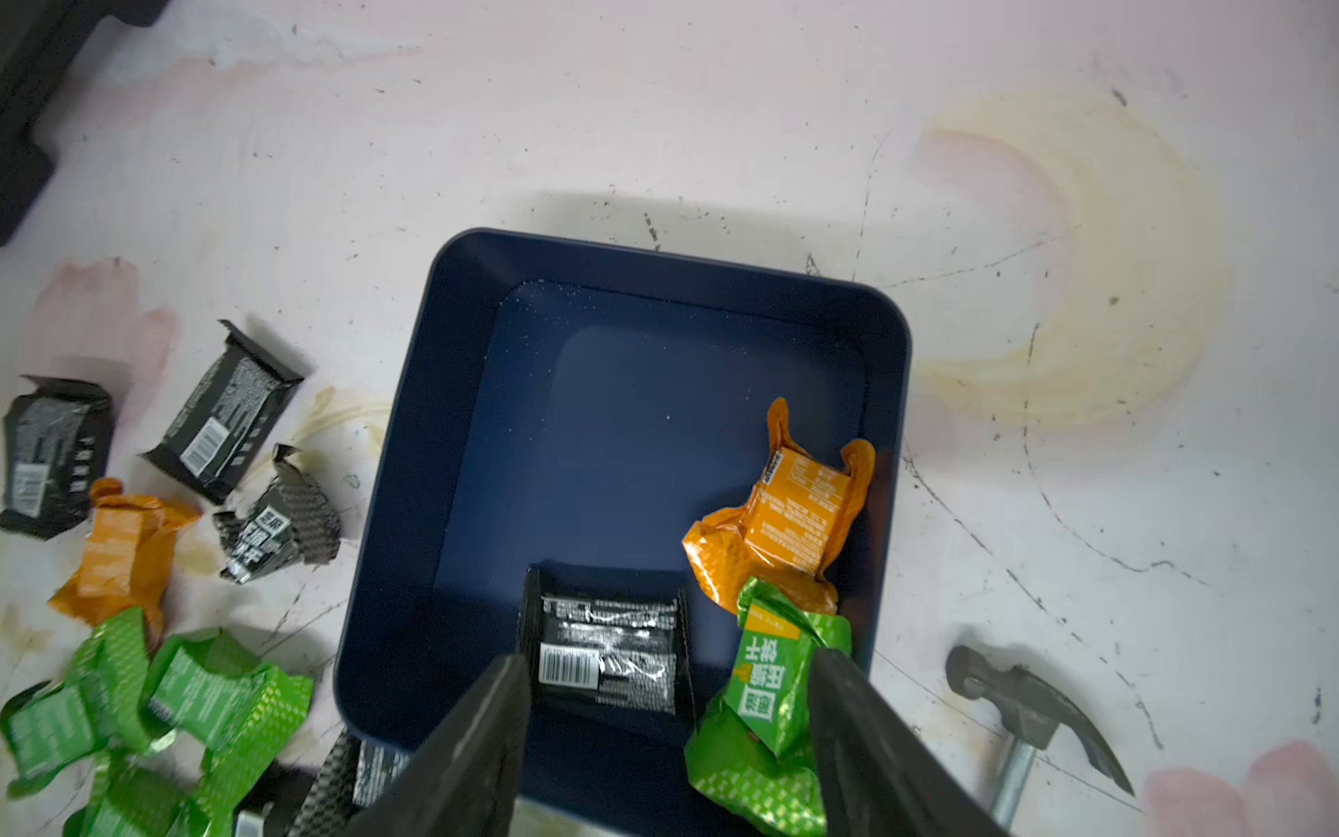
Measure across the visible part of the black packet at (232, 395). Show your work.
Actual size ~ 7.6 cm
Opposite edges: (180, 481), (262, 348)
Size in pixels = sqrt((262 - 180)**2 + (481 - 348)**2) = 156 px
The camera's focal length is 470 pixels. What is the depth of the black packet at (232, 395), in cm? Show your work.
Distance = focal length * actual size / size in pixels = 470 * 7.6 / 156 = 22.9 cm
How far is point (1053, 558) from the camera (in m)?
0.199
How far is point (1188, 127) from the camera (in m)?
0.211
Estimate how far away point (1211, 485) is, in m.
0.194
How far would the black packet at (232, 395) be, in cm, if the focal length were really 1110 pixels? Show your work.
Distance = focal length * actual size / size in pixels = 1110 * 7.6 / 156 = 54.1 cm
